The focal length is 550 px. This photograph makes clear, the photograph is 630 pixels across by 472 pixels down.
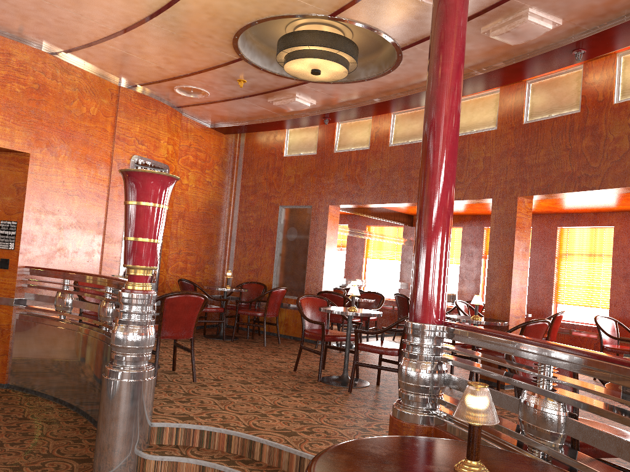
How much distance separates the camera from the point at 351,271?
8813 millimetres

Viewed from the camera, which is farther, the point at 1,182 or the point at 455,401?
the point at 1,182

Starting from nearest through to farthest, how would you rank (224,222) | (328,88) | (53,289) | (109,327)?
(109,327) < (53,289) < (328,88) < (224,222)

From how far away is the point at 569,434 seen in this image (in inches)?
85.9

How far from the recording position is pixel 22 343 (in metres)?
5.59

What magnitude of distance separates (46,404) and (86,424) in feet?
2.52

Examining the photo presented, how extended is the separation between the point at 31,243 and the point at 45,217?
1.09ft

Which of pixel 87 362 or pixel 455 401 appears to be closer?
pixel 455 401

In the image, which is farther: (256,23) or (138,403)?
(256,23)

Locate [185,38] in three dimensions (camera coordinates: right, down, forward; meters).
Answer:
(-1.25, -1.98, 5.26)

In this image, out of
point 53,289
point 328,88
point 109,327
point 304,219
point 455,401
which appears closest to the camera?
point 455,401

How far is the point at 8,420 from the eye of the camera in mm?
4613

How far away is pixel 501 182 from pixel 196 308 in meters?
3.56

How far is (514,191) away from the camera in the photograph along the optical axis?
5.88 m

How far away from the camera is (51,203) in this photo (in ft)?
19.7

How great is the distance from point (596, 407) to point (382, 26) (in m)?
3.64

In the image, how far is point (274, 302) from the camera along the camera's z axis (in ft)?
24.5

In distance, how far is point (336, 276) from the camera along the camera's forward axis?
8.52 metres

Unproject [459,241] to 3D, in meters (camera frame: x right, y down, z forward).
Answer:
(2.55, -0.04, 9.64)

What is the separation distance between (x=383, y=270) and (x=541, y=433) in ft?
23.9

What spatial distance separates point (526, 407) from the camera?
2.36m

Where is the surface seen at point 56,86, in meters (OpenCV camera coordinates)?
(-2.82, -1.71, 5.97)

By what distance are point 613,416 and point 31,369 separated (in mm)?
5353
